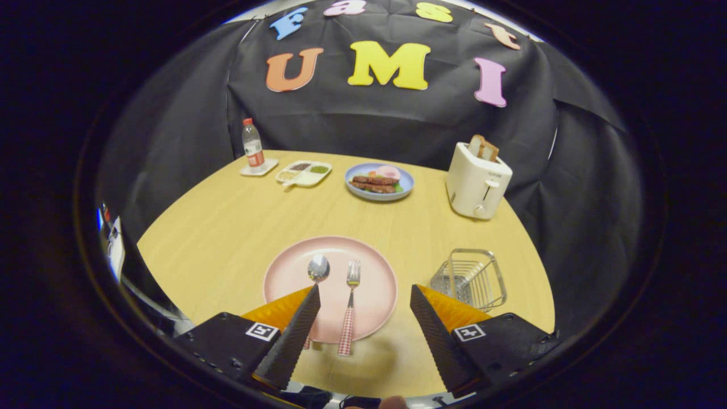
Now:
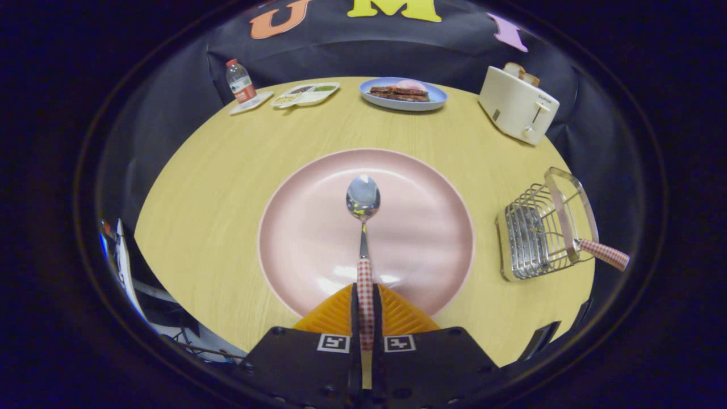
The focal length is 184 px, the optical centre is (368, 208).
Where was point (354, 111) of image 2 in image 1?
[338, 199]
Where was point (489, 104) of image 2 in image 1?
[451, 183]
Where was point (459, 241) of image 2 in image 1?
[390, 301]
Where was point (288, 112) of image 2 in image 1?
[288, 189]
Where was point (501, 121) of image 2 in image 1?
[456, 202]
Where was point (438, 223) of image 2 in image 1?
[377, 289]
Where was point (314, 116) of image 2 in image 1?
[307, 198]
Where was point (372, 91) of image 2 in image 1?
[354, 180]
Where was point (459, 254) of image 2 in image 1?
[388, 308]
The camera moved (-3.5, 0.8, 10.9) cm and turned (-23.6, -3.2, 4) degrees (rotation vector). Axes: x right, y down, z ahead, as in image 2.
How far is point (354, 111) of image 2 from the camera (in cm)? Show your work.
Match in image 1: (338, 199)
Lens distortion: too large to triangulate
Depth ~ 30.6 cm
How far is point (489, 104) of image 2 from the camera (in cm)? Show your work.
Match in image 1: (451, 183)
Lens distortion: too large to triangulate
Depth ~ 28.4 cm
